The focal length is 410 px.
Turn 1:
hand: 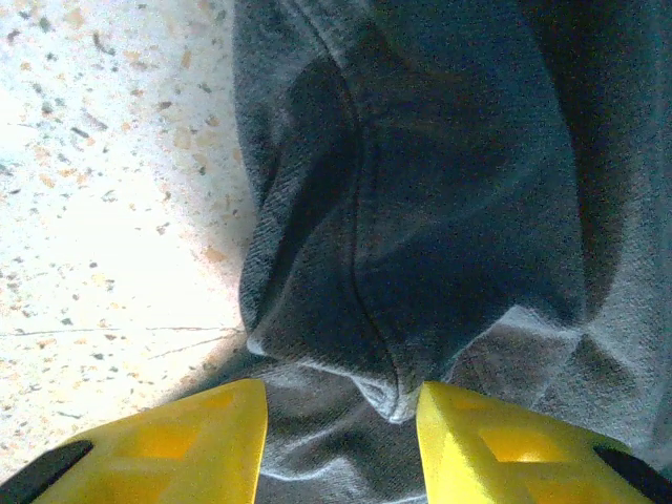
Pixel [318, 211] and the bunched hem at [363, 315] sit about 2.3 centimetres from each other.
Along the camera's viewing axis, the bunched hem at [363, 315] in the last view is 8.3 centimetres out.
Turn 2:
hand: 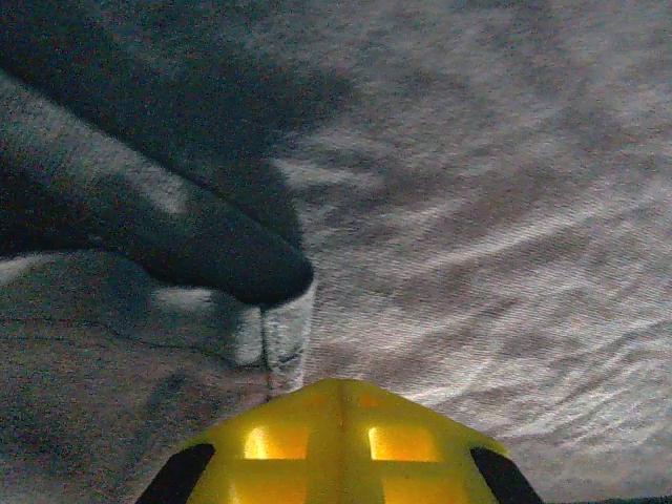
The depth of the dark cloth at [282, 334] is 9.8 centimetres.
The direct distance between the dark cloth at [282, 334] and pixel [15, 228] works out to 5.8 centimetres.
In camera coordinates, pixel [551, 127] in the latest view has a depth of 9.9 centimetres.
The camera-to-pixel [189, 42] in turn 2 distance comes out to 7.2 centimetres.
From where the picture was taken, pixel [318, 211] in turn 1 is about 8.5 centimetres away.
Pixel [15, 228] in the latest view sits 7.6 centimetres from the camera.
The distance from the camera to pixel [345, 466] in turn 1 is 12.5 centimetres.
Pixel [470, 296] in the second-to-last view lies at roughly 8.8 centimetres from the camera.
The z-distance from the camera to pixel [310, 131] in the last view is 8.4 centimetres.
